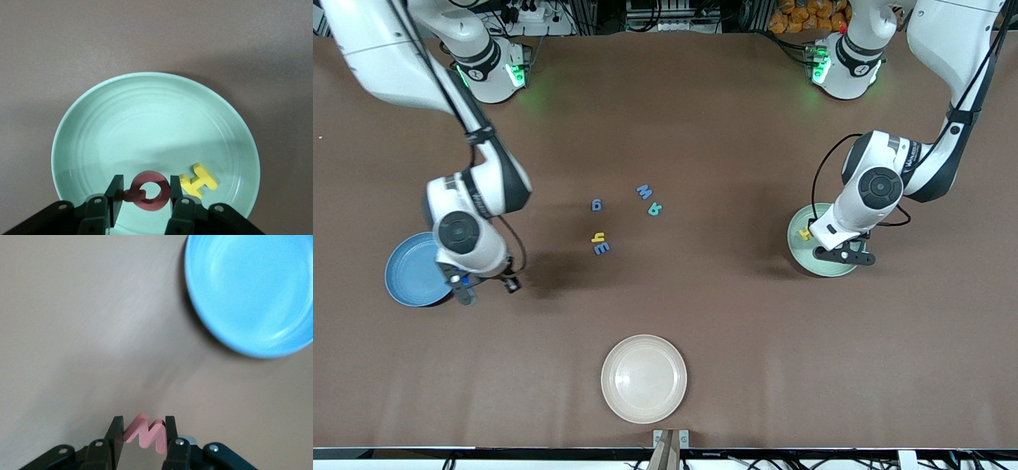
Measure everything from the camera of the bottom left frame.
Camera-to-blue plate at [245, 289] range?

Approx. 23.1 centimetres.

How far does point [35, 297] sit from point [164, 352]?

Approx. 14.6 centimetres.

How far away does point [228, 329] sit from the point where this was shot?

Approx. 21.6 centimetres.

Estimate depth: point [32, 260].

Approx. 19.9 centimetres.

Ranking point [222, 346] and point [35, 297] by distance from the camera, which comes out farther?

Point [222, 346].

